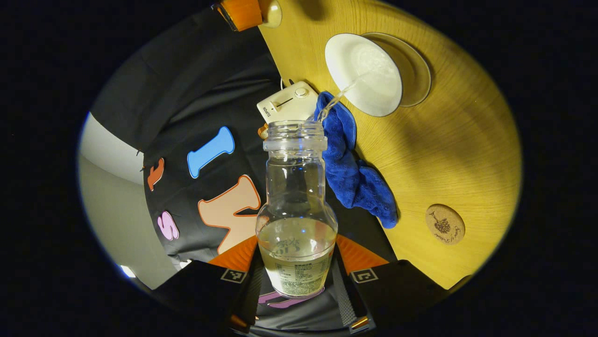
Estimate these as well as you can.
Measured from the camera, the farther of pixel (315,270) and pixel (198,168) is pixel (198,168).
The camera's distance to pixel (420,164) comes out to 15.7 cm.
Of pixel (375,143) and pixel (324,268), the one in front from the camera's view is pixel (324,268).
Pixel (329,230) is at a depth of 9.1 cm.
The z-distance from the camera to pixel (348,179) is 31.9 cm.
The 3D distance between pixel (329,230) and pixel (324,268) comes to 4.0 cm.
